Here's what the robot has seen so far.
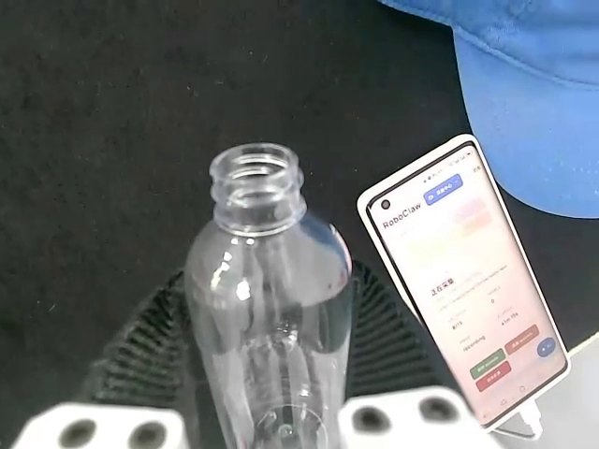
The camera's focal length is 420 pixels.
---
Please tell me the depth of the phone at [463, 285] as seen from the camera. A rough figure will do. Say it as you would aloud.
Twenty-four centimetres.
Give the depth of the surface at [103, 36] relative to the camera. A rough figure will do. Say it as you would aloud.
Nineteen centimetres.
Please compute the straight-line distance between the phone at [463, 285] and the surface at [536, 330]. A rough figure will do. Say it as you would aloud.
Six centimetres.
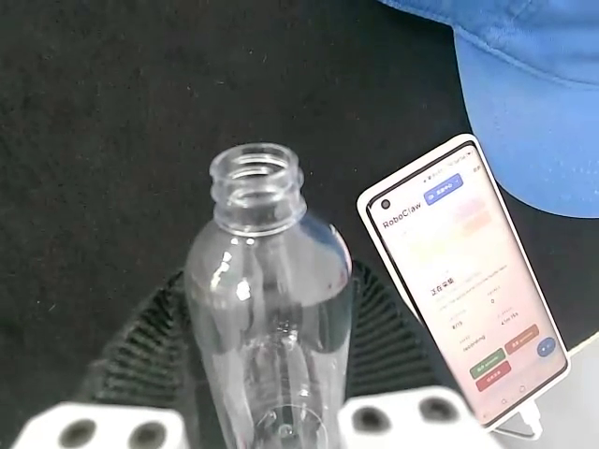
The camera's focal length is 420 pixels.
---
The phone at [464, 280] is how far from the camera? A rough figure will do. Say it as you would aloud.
Twenty-four centimetres.
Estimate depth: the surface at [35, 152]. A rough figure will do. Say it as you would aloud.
Nineteen centimetres.
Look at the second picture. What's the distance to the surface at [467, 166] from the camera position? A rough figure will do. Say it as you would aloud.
Twenty-three centimetres.
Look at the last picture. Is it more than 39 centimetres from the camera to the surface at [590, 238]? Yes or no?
No.
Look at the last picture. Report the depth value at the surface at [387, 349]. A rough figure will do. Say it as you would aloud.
Ten centimetres.
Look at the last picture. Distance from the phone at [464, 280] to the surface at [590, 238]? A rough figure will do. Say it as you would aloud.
Nine centimetres.
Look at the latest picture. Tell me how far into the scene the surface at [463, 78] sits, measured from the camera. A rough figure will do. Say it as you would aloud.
Twenty-two centimetres.
